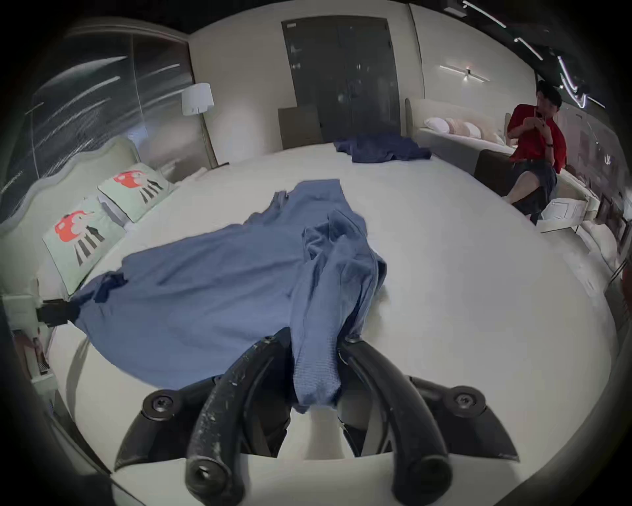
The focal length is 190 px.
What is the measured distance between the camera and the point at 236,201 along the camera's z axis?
0.474 metres

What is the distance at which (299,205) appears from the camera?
0.352 metres

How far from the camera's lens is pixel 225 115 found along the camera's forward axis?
1.936 meters

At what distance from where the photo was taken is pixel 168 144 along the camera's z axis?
1.382m

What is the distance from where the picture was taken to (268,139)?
7.307ft

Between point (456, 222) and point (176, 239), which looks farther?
point (176, 239)

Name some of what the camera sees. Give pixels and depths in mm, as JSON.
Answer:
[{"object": "T-shirt", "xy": [205, 298], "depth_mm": 218}]

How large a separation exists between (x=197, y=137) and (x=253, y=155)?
0.866 metres

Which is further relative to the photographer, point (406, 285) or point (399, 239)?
point (399, 239)

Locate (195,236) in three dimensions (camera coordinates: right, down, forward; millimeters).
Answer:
(-257, -36, 347)

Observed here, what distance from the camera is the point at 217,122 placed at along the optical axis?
6.468 ft

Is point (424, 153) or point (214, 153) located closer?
point (424, 153)

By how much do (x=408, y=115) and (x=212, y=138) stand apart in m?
2.798

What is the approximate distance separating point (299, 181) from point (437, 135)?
6.942 feet

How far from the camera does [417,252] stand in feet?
0.751

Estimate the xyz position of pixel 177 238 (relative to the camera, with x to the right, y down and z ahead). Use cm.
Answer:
(-33.2, -3.5, 37.1)

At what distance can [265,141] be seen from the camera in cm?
223.3

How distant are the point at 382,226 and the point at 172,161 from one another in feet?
7.471
